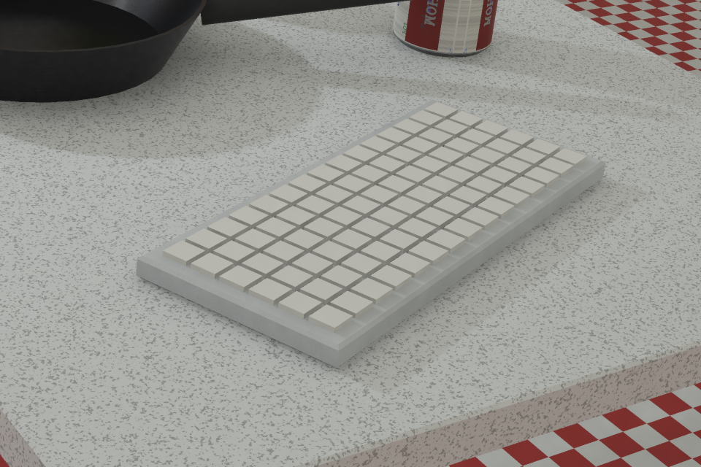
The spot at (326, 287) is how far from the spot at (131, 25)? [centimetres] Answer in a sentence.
The distance is about 39.7 cm.

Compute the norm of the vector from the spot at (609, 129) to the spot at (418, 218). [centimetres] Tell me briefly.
23.6 cm

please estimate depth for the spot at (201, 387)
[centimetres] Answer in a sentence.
I'd say 79.8 cm.

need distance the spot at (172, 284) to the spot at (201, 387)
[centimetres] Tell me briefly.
Close to 8.7 cm.

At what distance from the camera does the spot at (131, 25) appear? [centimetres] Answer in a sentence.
It's roughly 118.6 cm from the lens.

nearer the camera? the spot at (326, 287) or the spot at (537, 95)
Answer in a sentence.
Pretty sure it's the spot at (326, 287).

